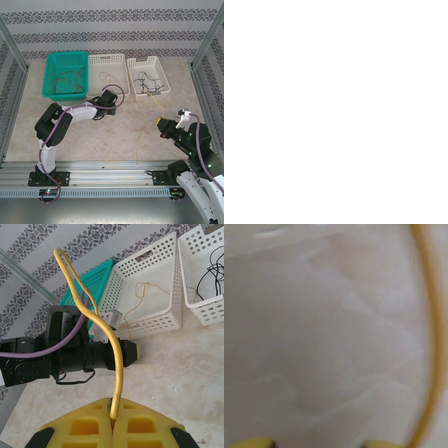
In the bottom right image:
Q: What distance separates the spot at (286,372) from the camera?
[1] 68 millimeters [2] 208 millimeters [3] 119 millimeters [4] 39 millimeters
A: 3
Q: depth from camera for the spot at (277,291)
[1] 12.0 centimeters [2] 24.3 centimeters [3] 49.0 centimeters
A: 1
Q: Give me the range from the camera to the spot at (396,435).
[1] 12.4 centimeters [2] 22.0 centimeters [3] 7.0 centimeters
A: 1
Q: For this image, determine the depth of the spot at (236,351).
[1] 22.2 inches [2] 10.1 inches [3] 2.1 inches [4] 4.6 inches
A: 4
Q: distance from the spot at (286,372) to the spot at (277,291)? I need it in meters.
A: 0.024 meters
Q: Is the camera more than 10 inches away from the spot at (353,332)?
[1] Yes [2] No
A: 2
